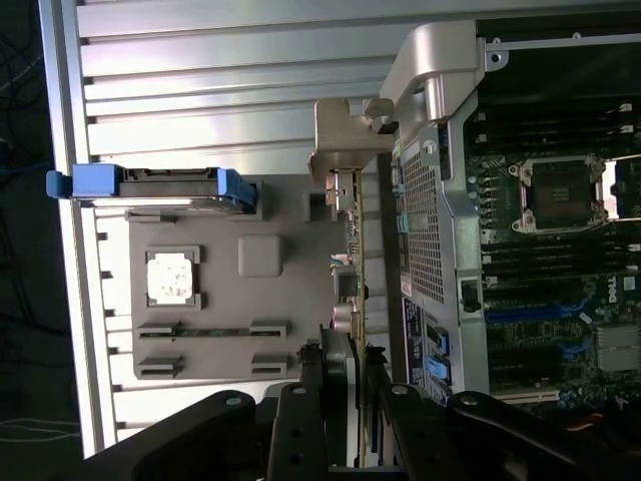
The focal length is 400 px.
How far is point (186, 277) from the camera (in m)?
0.385
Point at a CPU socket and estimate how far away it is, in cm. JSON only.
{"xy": [559, 187], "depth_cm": 38.9}
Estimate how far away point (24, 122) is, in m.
1.249
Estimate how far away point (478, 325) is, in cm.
24.2
